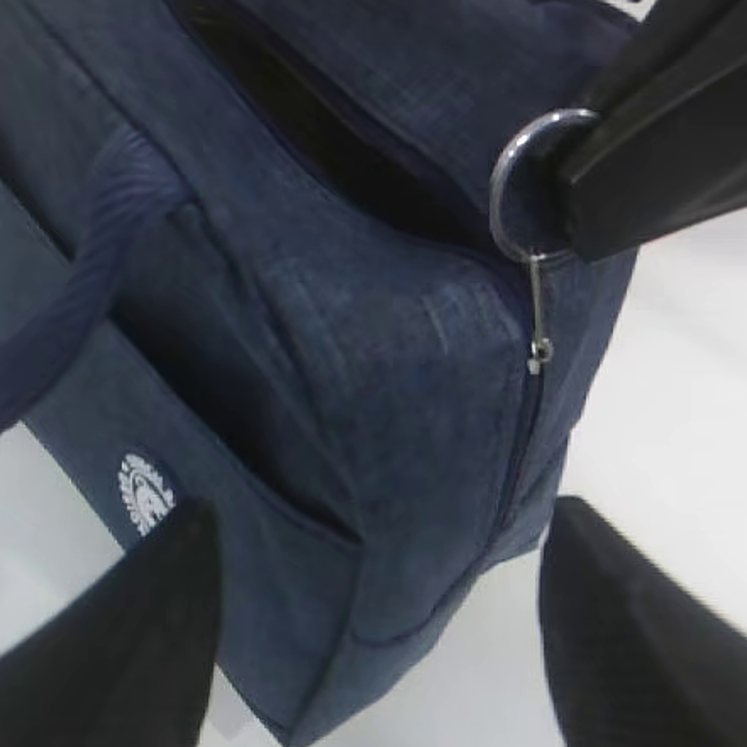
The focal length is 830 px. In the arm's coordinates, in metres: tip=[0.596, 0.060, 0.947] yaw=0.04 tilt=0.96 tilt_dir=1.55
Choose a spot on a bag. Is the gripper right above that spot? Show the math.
Bag: pixel (214, 168)
Spot straight below the gripper: (336, 712)
Gap right in the image ≈ -0.031 m
Gap up in the image ≈ 0.070 m
Image right, in the arm's axes = (cos(yaw), sin(yaw)) = (cos(0.04), sin(0.04)) = (0.999, 0.040)
Image up, in the arm's axes = (-sin(yaw), cos(yaw)) = (-0.040, 0.999)
Move = gap right · image right + gap up · image up = -0.031 · (0.999, 0.040) + 0.070 · (-0.040, 0.999) = (-0.034, 0.069) m
Target = tip + move = (0.596, 0.060) + (-0.034, 0.069) = (0.562, 0.129) m
Length of the move = √((-0.034)² + 0.069²) = 0.077 m
Lined up (within 0.02 m)? 0.077 ≥ 0.02, so no
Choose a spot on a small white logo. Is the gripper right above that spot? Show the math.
Small white logo: pixel (146, 492)
Spot straight below the gripper: (336, 712)
Gap right in the image ≈ -0.054 m
Gap up in the image ≈ 0.050 m
Image right, in the arm's axes = (cos(yaw), sin(yaw)) = (cos(0.04), sin(0.04)) = (0.999, 0.040)
Image up, in the arm's axes = (-sin(yaw), cos(yaw)) = (-0.040, 0.999)
Move = gap right · image right + gap up · image up = -0.054 · (0.999, 0.040) + 0.050 · (-0.040, 0.999) = (-0.056, 0.048) m
Target = tip + move = (0.596, 0.060) + (-0.056, 0.048) = (0.540, 0.108) m
Length of the move = √((-0.056)² + 0.048²) = 0.074 m
Lined up (within 0.02 m)? 0.074 ≥ 0.02, so no
